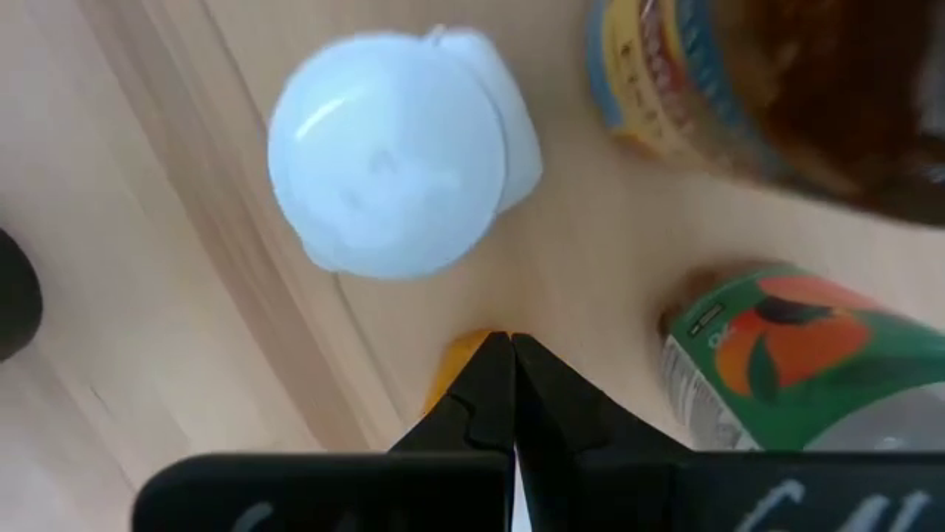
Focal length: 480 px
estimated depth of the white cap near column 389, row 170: 0.077 m
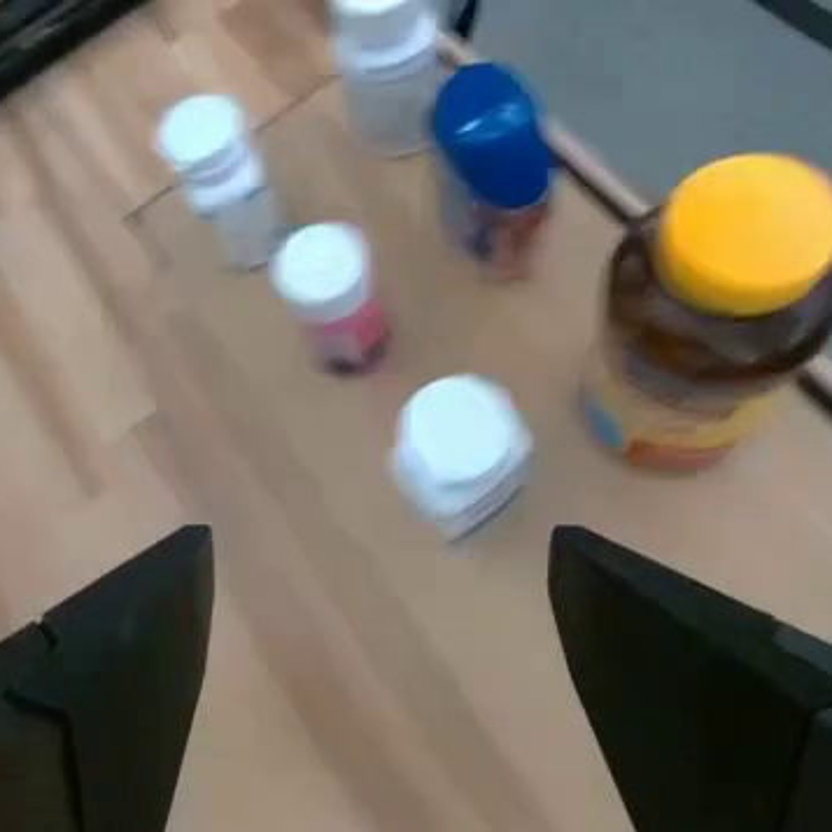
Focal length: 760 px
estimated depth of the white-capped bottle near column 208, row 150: 0.340 m
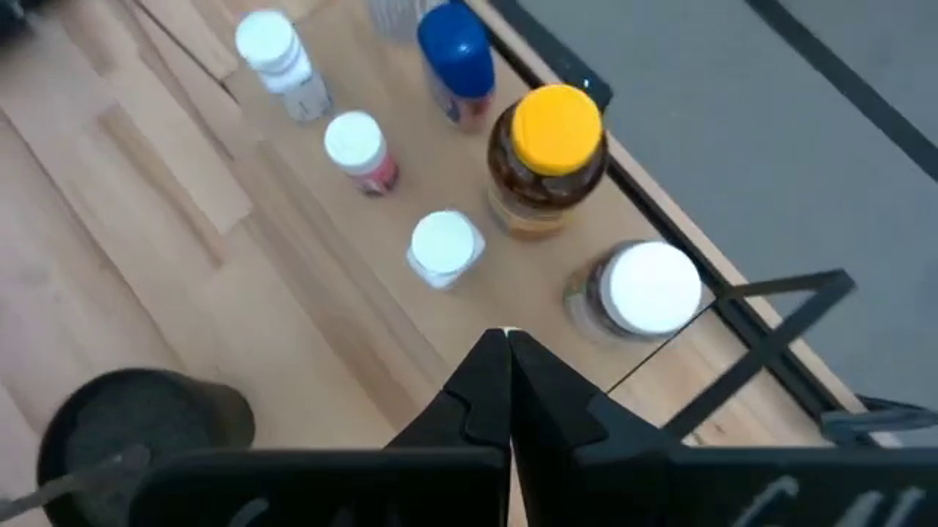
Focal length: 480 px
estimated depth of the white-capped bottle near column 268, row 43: 0.322 m
